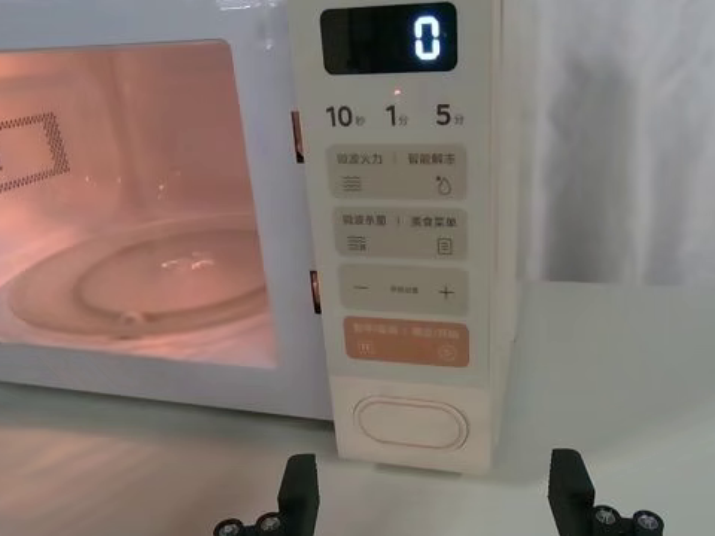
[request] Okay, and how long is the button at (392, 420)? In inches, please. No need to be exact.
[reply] Estimated 2 inches.
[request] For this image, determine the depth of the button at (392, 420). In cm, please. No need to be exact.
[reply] The depth is 29 centimetres.
